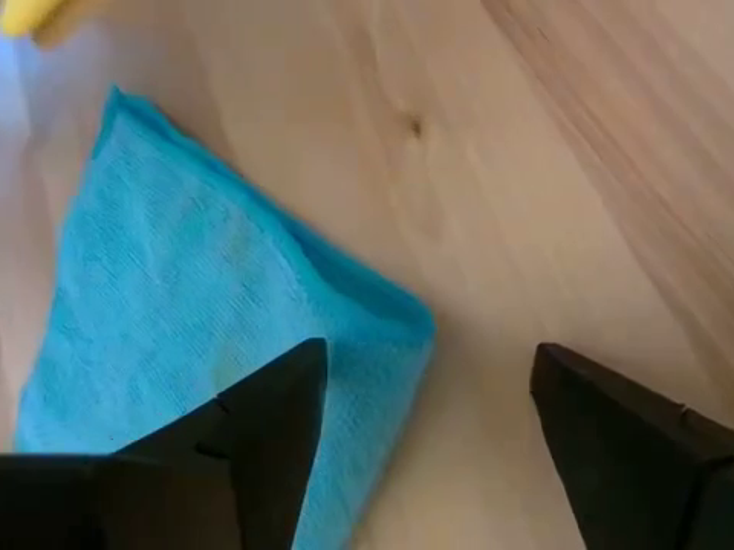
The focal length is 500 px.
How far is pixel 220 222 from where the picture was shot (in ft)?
0.548

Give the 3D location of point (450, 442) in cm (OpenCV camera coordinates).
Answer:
(2.0, 4.1, 11.9)

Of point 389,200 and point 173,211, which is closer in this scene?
point 389,200

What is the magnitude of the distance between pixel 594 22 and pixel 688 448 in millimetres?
86

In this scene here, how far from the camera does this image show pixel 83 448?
0.216m

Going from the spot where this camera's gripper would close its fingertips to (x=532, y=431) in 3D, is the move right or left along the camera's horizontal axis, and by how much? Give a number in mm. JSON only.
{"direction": "right", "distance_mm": 22}

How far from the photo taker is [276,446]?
71mm

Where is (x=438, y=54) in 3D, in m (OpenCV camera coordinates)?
(0.018, -0.056, 0.125)

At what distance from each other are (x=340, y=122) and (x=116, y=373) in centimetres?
13.9

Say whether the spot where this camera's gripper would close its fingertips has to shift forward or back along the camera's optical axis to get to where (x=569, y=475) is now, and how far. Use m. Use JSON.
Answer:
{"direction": "back", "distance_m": 0.022}

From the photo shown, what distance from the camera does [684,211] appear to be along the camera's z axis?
91 mm

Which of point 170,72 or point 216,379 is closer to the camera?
point 216,379

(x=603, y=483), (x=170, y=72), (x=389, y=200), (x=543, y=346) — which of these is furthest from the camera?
(x=170, y=72)

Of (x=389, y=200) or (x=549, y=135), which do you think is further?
(x=389, y=200)

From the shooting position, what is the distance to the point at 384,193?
0.133 m

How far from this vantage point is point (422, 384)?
12.4 cm

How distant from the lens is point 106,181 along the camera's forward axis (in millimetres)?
212

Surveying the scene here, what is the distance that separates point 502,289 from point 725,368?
45 millimetres

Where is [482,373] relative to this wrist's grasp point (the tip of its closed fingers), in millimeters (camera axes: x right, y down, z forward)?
(13, 3, 6)

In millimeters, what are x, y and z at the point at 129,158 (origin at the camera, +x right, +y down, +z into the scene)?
(-95, -47, 201)

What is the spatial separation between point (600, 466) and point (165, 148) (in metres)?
0.176

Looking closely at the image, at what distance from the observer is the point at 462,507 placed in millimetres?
117

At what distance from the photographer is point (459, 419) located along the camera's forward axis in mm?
118

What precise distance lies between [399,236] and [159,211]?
10.5 cm

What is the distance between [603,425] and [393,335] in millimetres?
57

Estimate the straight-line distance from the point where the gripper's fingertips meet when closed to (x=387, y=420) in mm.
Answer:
25

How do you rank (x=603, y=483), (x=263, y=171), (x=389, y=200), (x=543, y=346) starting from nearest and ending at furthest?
1. (x=603, y=483)
2. (x=543, y=346)
3. (x=389, y=200)
4. (x=263, y=171)
